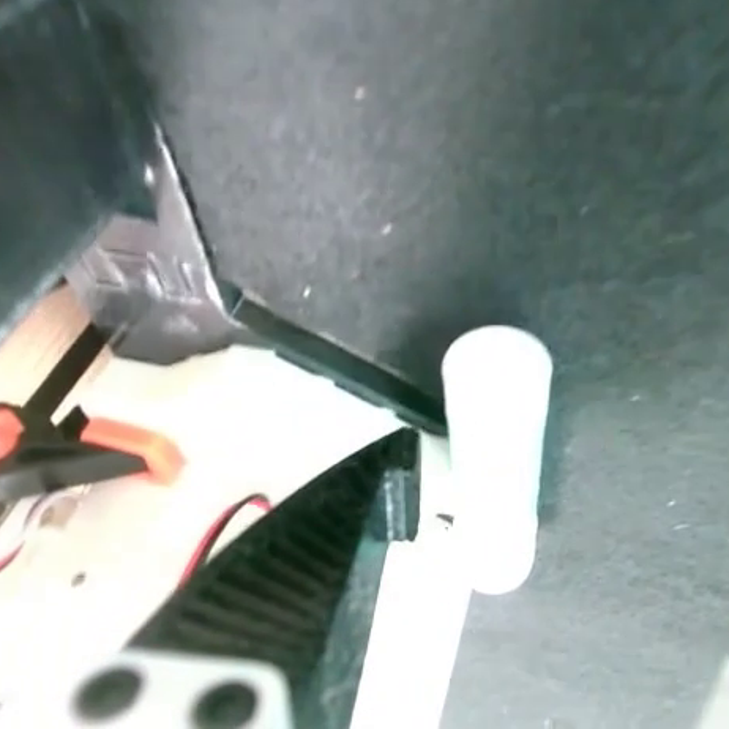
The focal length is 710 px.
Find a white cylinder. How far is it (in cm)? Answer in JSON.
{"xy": [496, 447], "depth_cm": 14.2}
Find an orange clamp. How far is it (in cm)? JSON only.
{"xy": [63, 447], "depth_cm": 15.6}
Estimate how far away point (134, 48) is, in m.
0.10
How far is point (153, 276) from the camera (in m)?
0.14
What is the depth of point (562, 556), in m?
0.20
